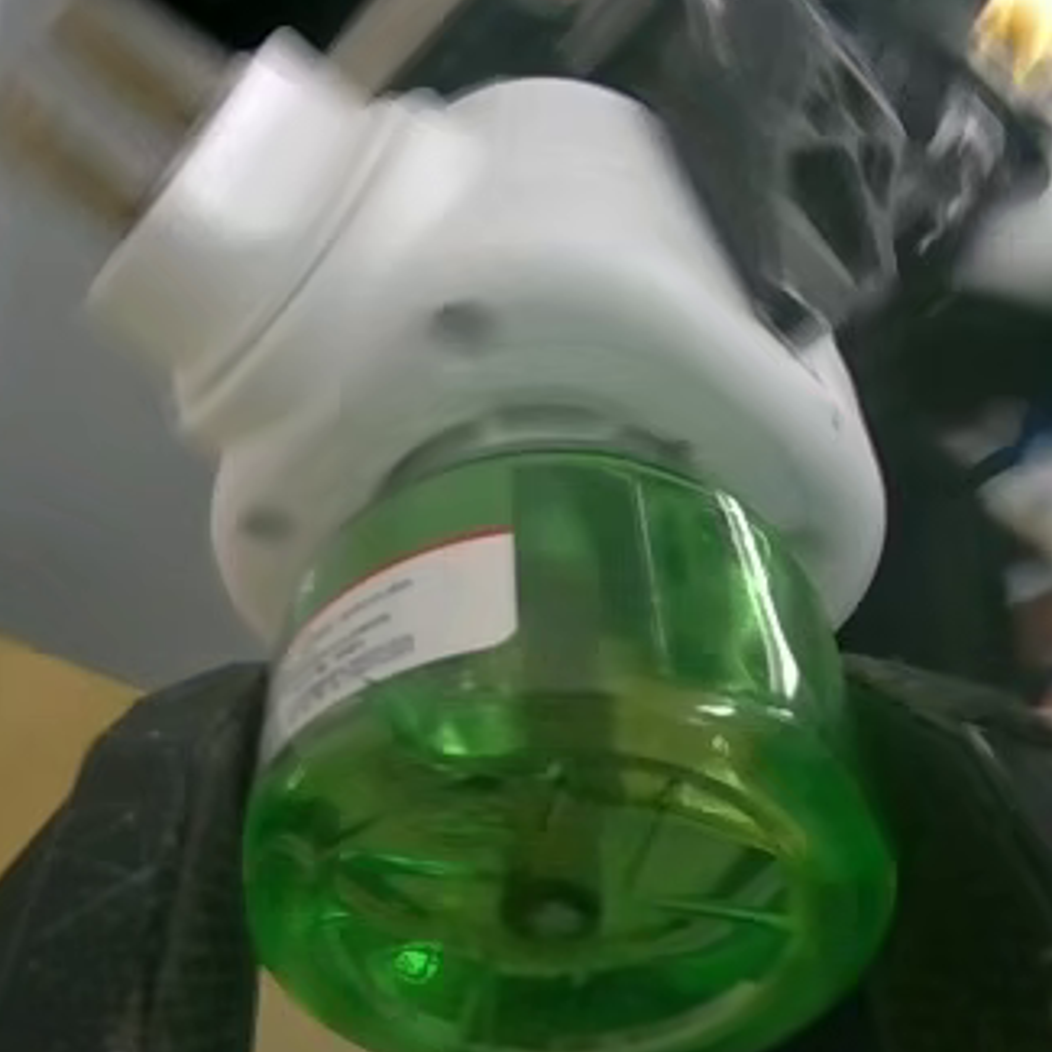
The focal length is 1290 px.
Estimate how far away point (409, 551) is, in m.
0.086
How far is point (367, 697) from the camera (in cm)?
7.7
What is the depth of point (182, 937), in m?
0.067
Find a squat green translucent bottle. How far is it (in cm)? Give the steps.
Pixel: (568, 852)
Opposite edges: (260, 772), (852, 772)
Span in pixels = 852 - 260 = 592 px
Physical span: about 3.5 cm
Depth = focal length * physical span / span in pixels = 1290 * 3.5 / 592 = 7.6 cm
